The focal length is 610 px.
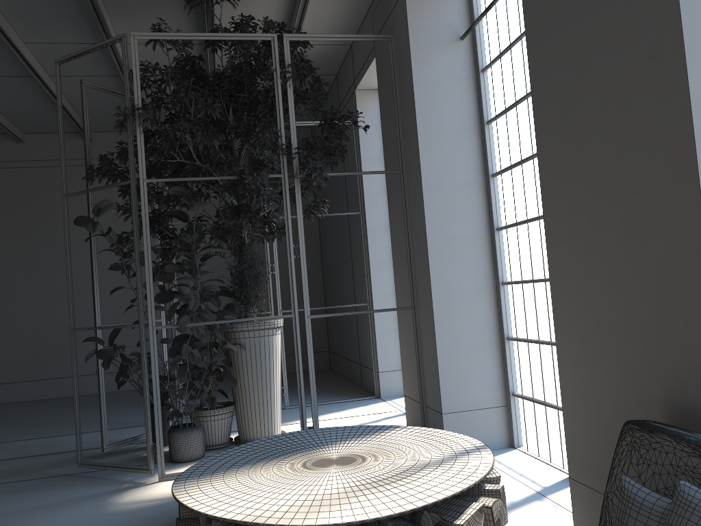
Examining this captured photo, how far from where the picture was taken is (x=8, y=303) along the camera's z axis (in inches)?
382

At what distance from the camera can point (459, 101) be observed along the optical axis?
4.78 meters

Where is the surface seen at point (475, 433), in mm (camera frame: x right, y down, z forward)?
(950, 1298, 4615)

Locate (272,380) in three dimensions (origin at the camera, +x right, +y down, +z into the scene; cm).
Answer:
(-71, 106, 547)

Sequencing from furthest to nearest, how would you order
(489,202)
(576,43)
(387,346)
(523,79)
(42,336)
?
1. (42,336)
2. (387,346)
3. (489,202)
4. (523,79)
5. (576,43)

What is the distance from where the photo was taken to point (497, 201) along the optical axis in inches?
185

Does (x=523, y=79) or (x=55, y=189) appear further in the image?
(x=55, y=189)

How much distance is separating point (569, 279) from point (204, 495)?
6.50 feet

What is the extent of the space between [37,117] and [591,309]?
29.8ft

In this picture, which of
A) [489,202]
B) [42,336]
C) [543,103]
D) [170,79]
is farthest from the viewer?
[42,336]

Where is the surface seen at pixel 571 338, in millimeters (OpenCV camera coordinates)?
(1015, 347, 2782)

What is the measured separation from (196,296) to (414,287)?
1738 mm

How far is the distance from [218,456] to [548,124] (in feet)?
8.55

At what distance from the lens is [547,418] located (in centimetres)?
418

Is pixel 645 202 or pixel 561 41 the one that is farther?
pixel 561 41

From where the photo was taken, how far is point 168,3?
6092 mm

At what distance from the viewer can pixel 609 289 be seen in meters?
2.49

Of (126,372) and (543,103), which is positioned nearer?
(543,103)

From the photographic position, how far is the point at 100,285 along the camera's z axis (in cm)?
1000

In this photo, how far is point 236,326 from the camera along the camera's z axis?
538cm

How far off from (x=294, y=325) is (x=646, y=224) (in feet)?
9.92

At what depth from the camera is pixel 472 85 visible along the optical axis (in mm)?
4806

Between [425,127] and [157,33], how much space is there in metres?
2.20
